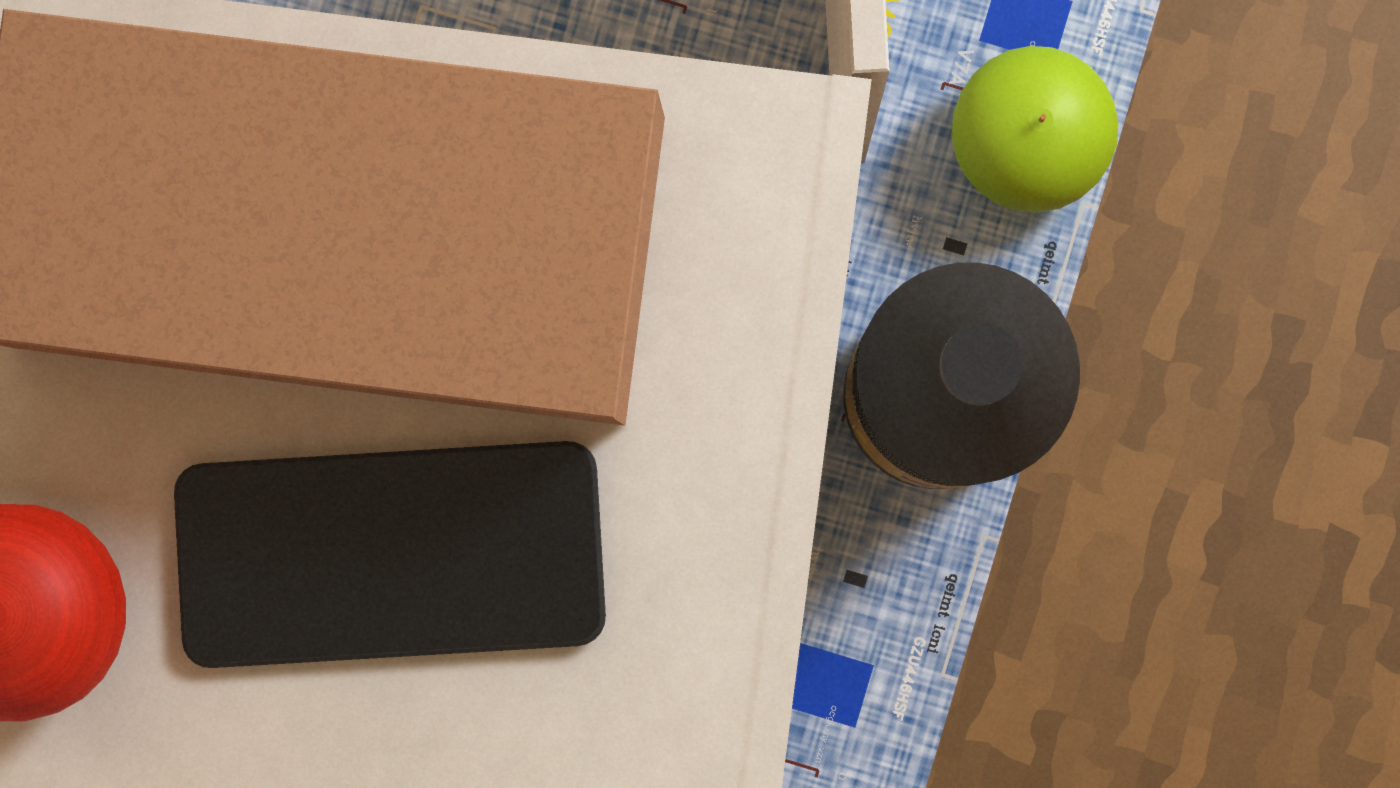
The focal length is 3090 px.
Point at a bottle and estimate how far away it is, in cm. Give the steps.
Position in the image: (962, 378)
Opposite edges: (867, 327), (1061, 434)
Size in pixels = sqrt((1061 - 867)^2 + (434 - 327)^2) = 222 px
Real size: about 8.7 cm
Depth = focal length * real size / size in pixels = 3090 * 8.7 / 222 = 121.1 cm
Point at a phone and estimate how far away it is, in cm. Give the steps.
Position in the image: (389, 554)
Opposite edges: (178, 567), (600, 541)
Size in pixels = sqrt((600 - 178)^2 + (567 - 541)^2) = 423 px
Real size: about 15.6 cm
Depth = focal length * real size / size in pixels = 3090 * 15.6 / 423 = 114.0 cm
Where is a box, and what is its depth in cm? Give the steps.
Position in the image: (323, 216)
Opposite edges: (293, 383), (335, 50)
Size in pixels = sqrt((335 - 293)^2 + (383 - 50)^2) = 336 px
Real size: about 11.7 cm
Depth = focal length * real size / size in pixels = 3090 * 11.7 / 336 = 107.6 cm
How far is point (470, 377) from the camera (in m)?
1.074
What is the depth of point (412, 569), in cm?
114.1
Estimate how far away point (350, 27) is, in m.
1.158
